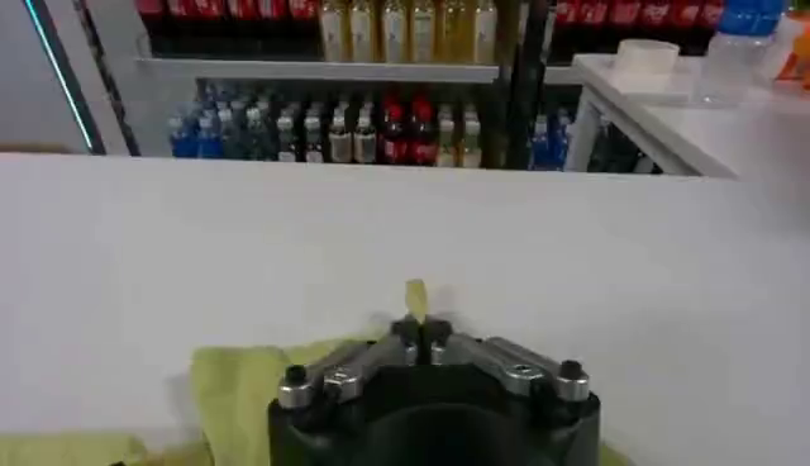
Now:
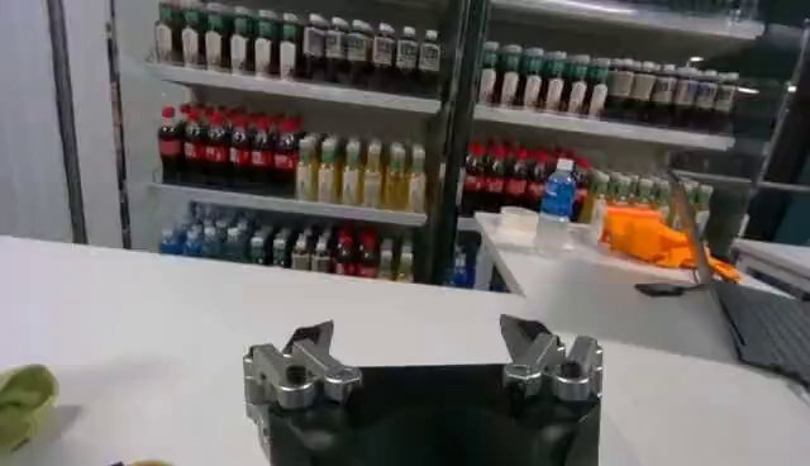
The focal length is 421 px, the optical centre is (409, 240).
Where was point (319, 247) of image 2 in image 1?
[362, 123]
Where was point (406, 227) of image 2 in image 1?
[471, 86]
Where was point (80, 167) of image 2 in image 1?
[65, 51]
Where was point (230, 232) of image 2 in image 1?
[251, 114]
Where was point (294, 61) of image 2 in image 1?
out of view
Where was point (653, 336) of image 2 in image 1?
out of view
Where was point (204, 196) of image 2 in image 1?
[209, 70]
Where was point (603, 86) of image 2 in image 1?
out of view
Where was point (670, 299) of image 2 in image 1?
out of view
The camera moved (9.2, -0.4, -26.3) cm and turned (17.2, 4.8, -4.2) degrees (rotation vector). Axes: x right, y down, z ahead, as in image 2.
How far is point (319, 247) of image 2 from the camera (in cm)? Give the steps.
In image 1: (362, 123)
Lens distortion: small
With the camera's turn undone = (362, 123) rotated by (-17.2, -4.8, 4.2) degrees = (332, 247)
Shift in x = 332 - 319 = 13 px
Pixels from centre = 332 - 409 = -77 px
Depth = (focal length * move right - pixels from centre * move ahead) / shift = (421 * 9.2 - (-77) * (-26.3)) / 13 = (3873.2 - 2025.1) / 13 = 1848.1 / 13 = 142.2 cm
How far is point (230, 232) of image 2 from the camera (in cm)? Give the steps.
In image 1: (251, 114)
Lens distortion: small
With the camera's turn undone = (251, 114) rotated by (-17.2, -4.8, 4.2) degrees = (223, 230)
Shift in x = 223 - 230 = -7 px, too small to triangulate
Depth ~ 139.4 cm
